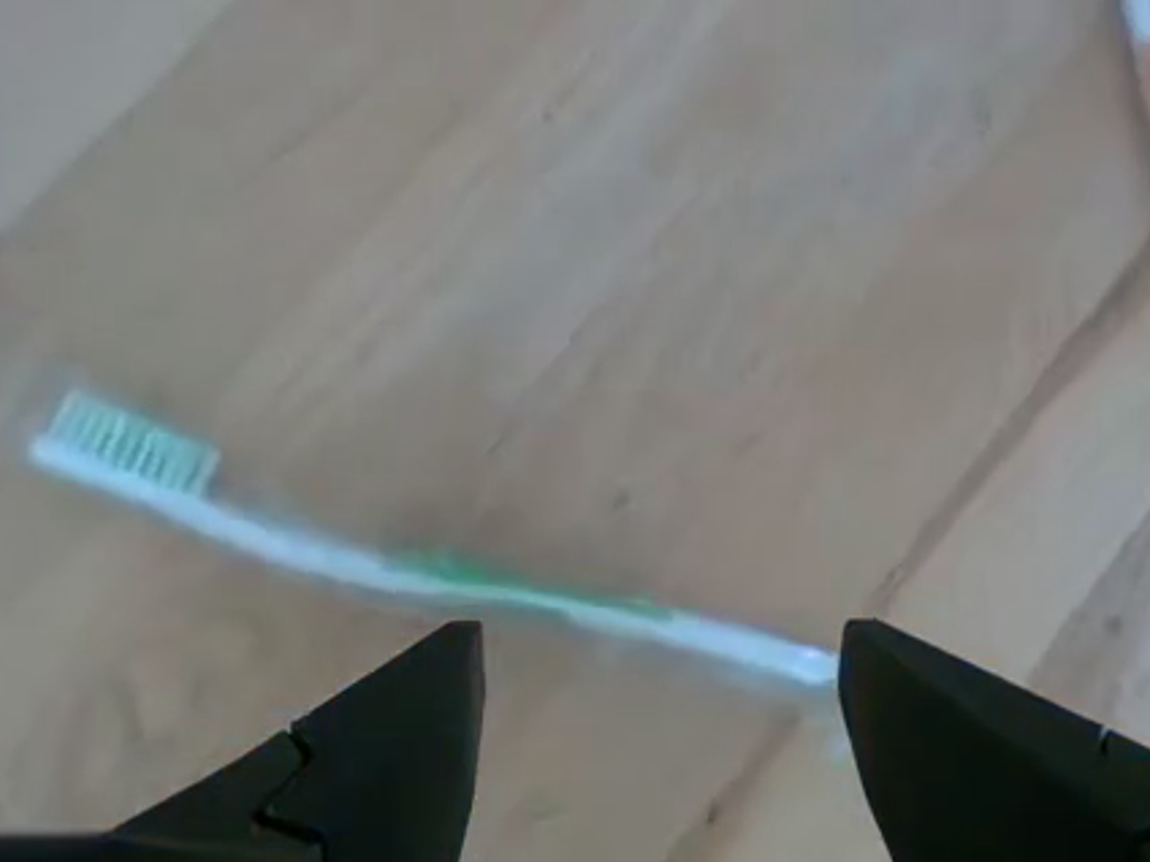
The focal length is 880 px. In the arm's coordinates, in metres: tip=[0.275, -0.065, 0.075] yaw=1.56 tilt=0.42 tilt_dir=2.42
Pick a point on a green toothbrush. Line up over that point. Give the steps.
Green toothbrush: at (421, 576)
Going straight down, the gripper lands at: (510, 570)
Offset right in the image ≈ -0.020 m
Offset up in the image ≈ 0.000 m
Image right, in the arm's axes = (cos(yaw), sin(yaw)) = (cos(1.56), sin(1.56)) = (0.011, 1.000)
Image up, in the arm's axes = (-sin(yaw), cos(yaw)) = (-1.000, 0.011)
Move = offset right · image right + offset up · image up = -0.020 · (0.011, 1.000) + 0.000 · (-1.000, 0.011) = (0.000, -0.020) m
Goal = tip + move = (0.275, -0.065) + (0.000, -0.020) = (0.275, -0.085) m
Length of the move = √(0.000² + (-0.020)²) = 0.02000 m
Lined up before the move (within 0.02 m)? 0.02000 ≥ 0.02, so no
